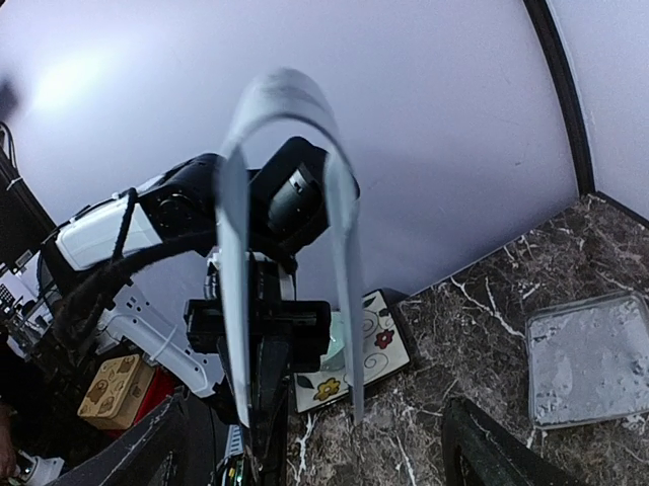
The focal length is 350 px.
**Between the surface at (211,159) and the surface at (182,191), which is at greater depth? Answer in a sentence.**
The surface at (211,159) is further.

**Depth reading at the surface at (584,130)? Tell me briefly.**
Somewhere near 19.9 in.

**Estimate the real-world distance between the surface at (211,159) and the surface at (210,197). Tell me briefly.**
Roughly 2.4 in in a straight line.

